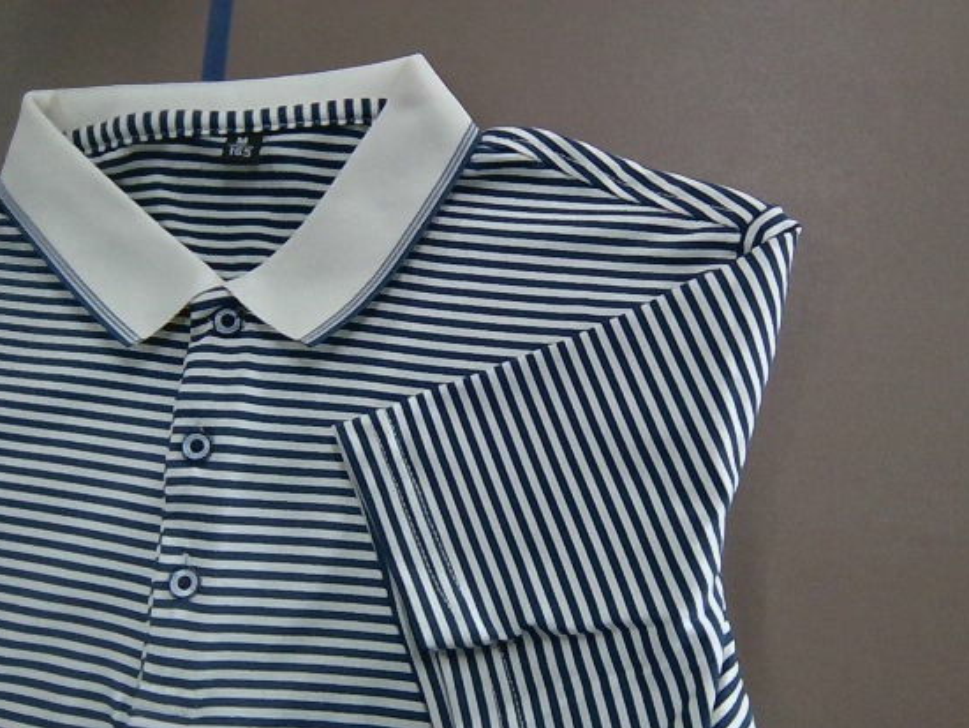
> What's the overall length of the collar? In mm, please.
My estimate is 167 millimetres.
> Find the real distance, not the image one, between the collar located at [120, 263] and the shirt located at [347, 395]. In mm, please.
roughly 105 millimetres
